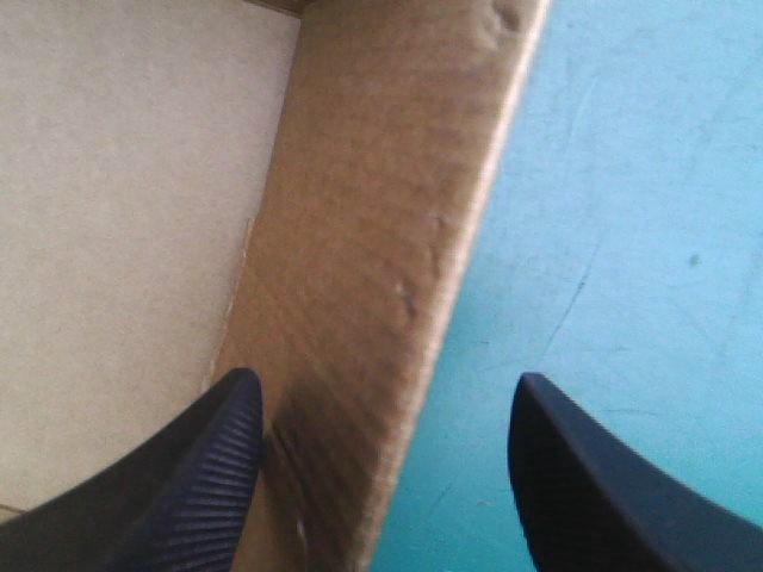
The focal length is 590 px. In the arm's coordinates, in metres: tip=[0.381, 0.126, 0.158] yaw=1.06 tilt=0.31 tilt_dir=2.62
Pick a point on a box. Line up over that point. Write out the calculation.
Box: pixel (141, 106)
Spot straight below the gripper: (386, 412)
Offset right in the image ≈ -0.077 m
Offset up in the image ≈ 0.074 m
Image right, in the arm's axes = (cos(yaw), sin(yaw)) = (cos(1.06), sin(1.06)) = (0.489, 0.872)
Image up, in the arm's axes = (-sin(yaw), cos(yaw)) = (-0.872, 0.489)
Move = offset right * image right + offset up * image up = -0.077 * (0.489, 0.872) + 0.074 * (-0.872, 0.489) = (-0.102, -0.031) m
New position = tip + move = (0.381, 0.126) + (-0.102, -0.031) = (0.279, 0.095) m
Distance to move = sqrt((-0.102)^2 + (-0.031)^2) = 0.107 m
Lined up before the move (within 0.02 m)? 0.107 >= 0.02, so no
